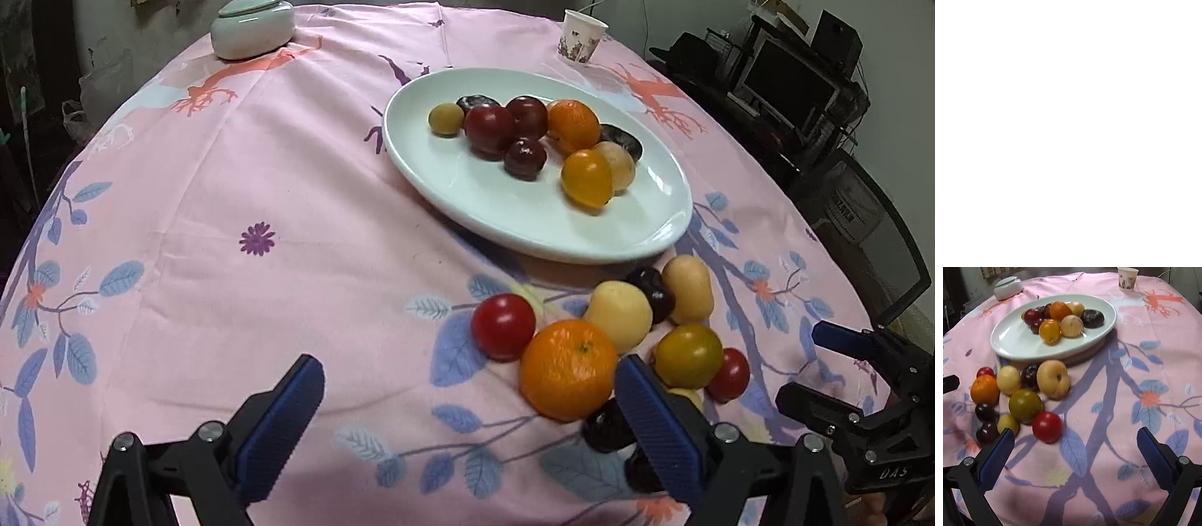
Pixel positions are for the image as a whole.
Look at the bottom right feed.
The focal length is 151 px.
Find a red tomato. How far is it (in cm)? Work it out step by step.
Pixel: (1047, 427)
Edges: (1034, 420), (1062, 434)
Size in the image = √((1062 − 1034)² + (434 − 420)²) = 31 px
Real size ≈ 3.2 cm
Distance from the camera = focal length × real size / size in the image = 151 × 3.2 / 31 = 15.6 cm
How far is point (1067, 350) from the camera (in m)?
0.20
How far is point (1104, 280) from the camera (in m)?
0.51
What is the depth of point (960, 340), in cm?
35.3
